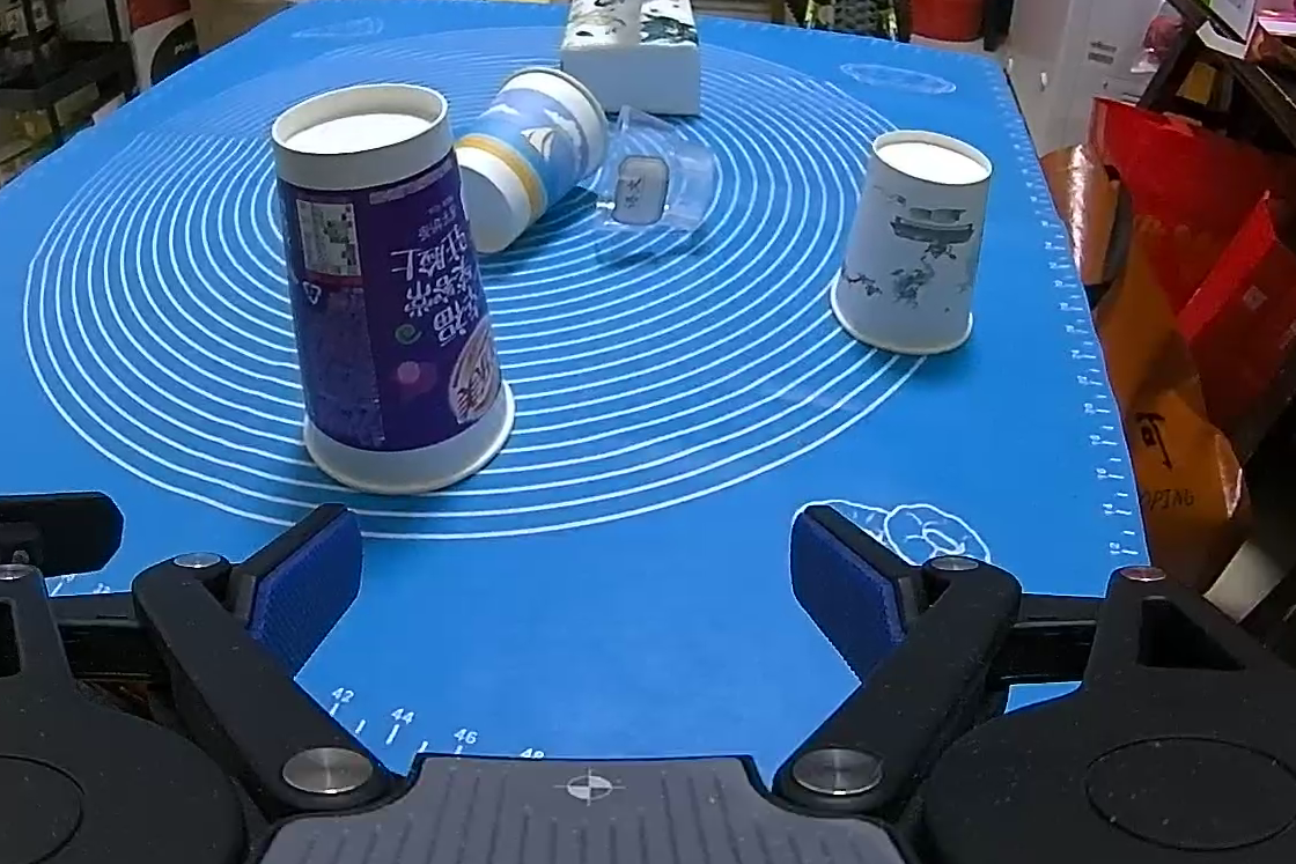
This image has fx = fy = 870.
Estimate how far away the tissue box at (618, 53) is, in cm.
54.8
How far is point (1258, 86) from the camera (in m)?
0.708
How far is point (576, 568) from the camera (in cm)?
27.0
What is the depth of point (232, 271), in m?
0.416
